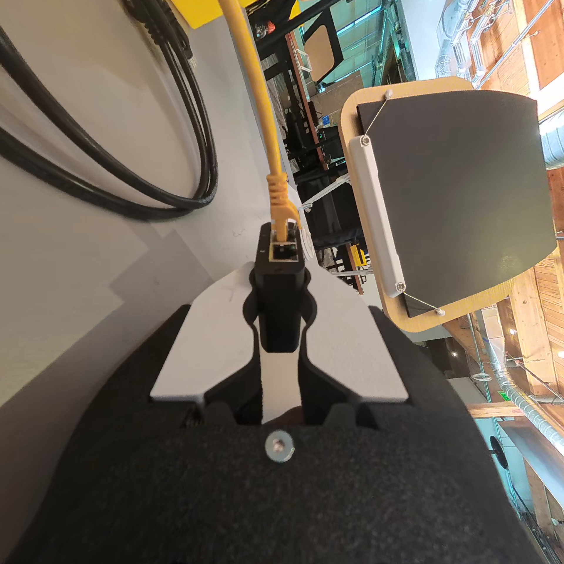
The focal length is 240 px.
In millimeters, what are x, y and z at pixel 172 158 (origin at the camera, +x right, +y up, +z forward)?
(-70, 79, 152)

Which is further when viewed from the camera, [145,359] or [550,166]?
[550,166]

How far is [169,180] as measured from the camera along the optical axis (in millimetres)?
143

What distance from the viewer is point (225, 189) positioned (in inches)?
8.22

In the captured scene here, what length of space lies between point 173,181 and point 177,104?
7.2 cm

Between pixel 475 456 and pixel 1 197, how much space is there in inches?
5.62

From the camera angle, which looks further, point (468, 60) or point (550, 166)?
point (468, 60)

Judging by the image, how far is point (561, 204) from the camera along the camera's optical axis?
2944mm

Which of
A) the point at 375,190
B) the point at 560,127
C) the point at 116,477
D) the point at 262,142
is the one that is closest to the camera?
the point at 116,477

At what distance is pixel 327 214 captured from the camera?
170.1 centimetres

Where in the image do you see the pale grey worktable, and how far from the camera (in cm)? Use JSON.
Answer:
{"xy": [91, 100], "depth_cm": 10.8}

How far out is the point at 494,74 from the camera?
12.500ft

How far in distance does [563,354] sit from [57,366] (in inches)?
236.35

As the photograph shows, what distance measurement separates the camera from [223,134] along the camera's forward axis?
0.774 ft

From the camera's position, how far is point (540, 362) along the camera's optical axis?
14.163 feet

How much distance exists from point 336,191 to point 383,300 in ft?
5.062

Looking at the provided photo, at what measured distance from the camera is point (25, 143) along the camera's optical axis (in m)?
0.080

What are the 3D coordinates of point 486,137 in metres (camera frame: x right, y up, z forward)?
(0.318, 0.225, 0.368)
